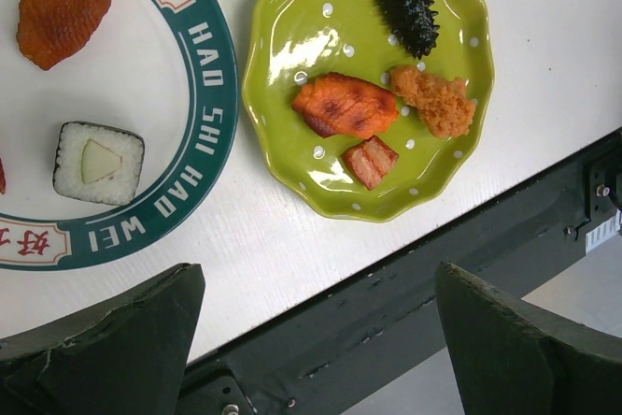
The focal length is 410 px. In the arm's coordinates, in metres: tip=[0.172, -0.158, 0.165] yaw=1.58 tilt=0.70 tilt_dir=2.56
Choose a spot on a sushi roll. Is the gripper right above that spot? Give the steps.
Sushi roll: at (99, 150)
Where the gripper would land: (227, 189)
Offset right in the image ≈ -0.073 m
Offset up in the image ≈ 0.034 m
Image right, in the arm's axes = (cos(yaw), sin(yaw)) = (cos(1.58), sin(1.58)) = (-0.009, 1.000)
Image up, in the arm's axes = (-sin(yaw), cos(yaw)) = (-1.000, -0.009)
Move = offset right × image right + offset up × image up = -0.073 × (-0.009, 1.000) + 0.034 × (-1.000, -0.009) = (-0.033, -0.073) m
Goal = tip + move = (0.172, -0.158) + (-0.033, -0.073) = (0.139, -0.231) m
Length of the move = √((-0.033)² + (-0.073)²) = 0.080 m
Lined up (within 0.02 m)? 0.080 ≥ 0.02, so no
